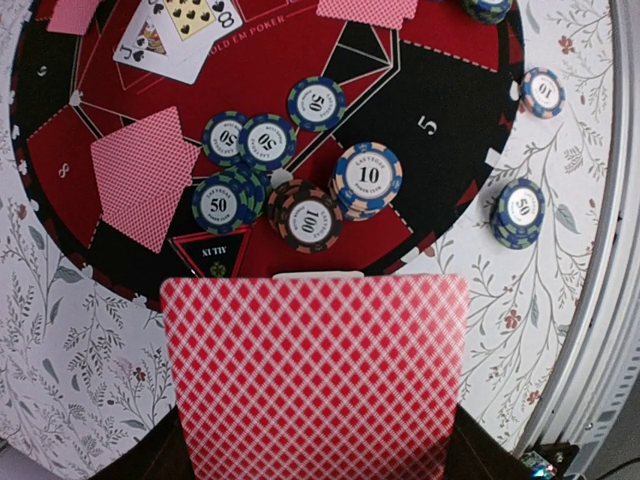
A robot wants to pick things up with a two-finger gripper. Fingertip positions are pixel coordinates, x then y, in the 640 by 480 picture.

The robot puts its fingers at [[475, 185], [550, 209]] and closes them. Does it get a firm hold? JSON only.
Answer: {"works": true}

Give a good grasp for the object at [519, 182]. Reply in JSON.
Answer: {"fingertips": [[497, 268], [522, 156]]}

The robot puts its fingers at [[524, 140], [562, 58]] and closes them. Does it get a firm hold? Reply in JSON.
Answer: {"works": true}

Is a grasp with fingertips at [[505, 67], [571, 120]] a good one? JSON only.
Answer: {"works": true}

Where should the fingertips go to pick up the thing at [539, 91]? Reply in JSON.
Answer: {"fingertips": [[523, 57], [556, 129]]}

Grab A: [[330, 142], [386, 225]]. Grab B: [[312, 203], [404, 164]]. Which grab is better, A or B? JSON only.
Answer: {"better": "A", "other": "finger_hits_object"}

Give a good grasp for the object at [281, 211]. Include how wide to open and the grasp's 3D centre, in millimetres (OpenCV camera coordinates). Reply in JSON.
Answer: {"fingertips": [[309, 160], [362, 238]], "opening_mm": 63, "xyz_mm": [13, -24, 225]}

